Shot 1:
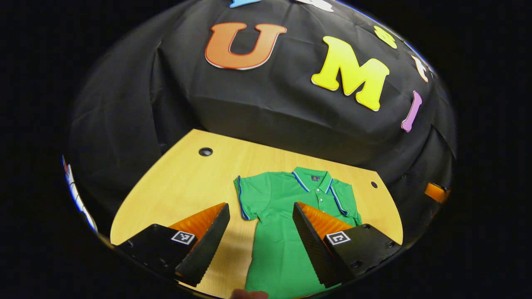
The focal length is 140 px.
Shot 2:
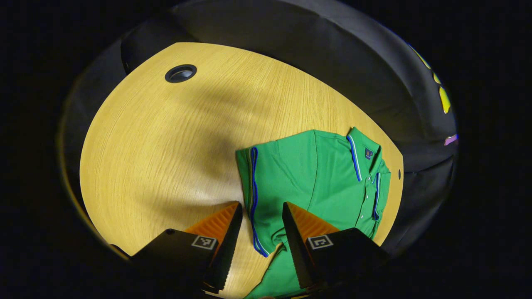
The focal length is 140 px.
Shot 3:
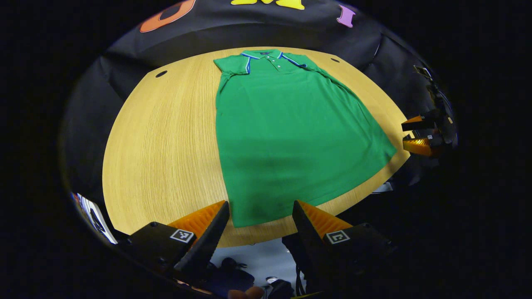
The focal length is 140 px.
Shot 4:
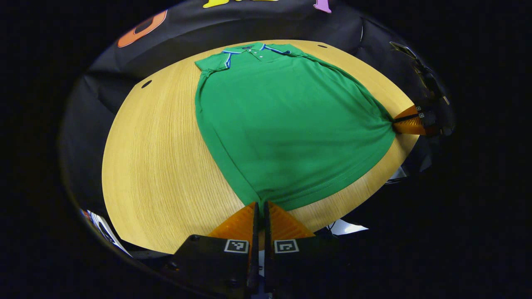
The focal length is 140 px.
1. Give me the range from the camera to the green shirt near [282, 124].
The green shirt near [282, 124] sits about 7.6 inches away.
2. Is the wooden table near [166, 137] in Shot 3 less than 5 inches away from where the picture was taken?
No
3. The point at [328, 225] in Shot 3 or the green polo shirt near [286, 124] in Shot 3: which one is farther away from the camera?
The green polo shirt near [286, 124] in Shot 3 is further.
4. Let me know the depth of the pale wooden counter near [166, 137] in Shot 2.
Somewhere near 4.7 inches.
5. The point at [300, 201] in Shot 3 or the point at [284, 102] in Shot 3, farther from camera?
Probably the point at [284, 102] in Shot 3.
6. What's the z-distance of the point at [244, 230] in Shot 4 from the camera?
Depth: 3.6 inches.
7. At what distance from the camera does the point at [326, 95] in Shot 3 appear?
I'd estimate 11.3 inches.
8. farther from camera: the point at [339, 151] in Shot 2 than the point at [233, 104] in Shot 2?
Yes
